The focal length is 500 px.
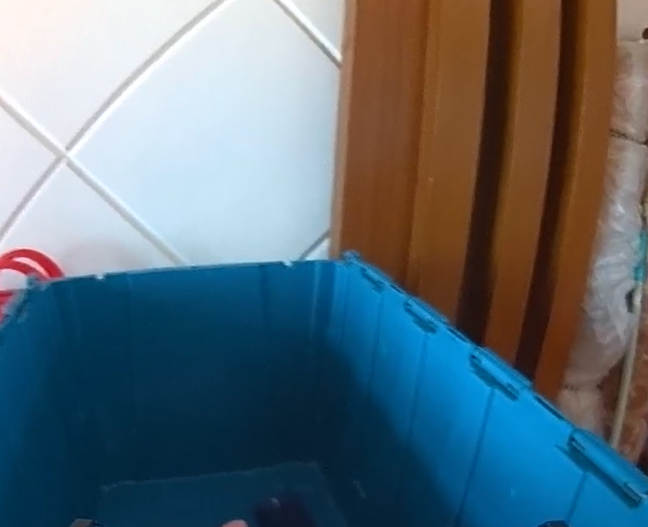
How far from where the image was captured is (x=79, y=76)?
672 mm

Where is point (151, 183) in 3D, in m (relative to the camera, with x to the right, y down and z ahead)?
(-0.263, -0.133, 0.745)

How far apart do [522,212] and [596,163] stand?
0.182 meters

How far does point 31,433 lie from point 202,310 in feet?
0.830

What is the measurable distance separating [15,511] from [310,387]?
1.332ft

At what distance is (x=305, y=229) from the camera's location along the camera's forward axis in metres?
0.832

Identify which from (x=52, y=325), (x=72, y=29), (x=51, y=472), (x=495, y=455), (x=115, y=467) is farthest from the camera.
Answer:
(x=72, y=29)

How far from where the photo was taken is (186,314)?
22.45 inches

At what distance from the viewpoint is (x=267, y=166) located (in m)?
0.790

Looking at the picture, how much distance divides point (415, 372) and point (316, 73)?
540mm

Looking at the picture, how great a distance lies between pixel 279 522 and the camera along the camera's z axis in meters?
0.499

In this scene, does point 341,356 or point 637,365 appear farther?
point 637,365

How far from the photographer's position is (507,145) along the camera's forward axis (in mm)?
734

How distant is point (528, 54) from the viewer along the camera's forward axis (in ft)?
2.264

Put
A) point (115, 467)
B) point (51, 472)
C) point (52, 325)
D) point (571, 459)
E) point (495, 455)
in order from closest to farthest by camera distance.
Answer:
point (571, 459)
point (495, 455)
point (51, 472)
point (52, 325)
point (115, 467)

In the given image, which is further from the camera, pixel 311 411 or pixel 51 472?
pixel 311 411

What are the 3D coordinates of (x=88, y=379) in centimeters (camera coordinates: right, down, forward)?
(-28.4, 12.8, 54.4)

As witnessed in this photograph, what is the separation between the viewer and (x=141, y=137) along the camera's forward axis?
0.723 metres

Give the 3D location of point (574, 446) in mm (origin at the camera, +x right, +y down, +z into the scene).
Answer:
(143, 97, 245)

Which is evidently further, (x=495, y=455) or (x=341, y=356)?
(x=341, y=356)

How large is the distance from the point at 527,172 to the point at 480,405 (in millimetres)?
525

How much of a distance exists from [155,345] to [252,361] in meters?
0.121

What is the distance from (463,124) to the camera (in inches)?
27.45
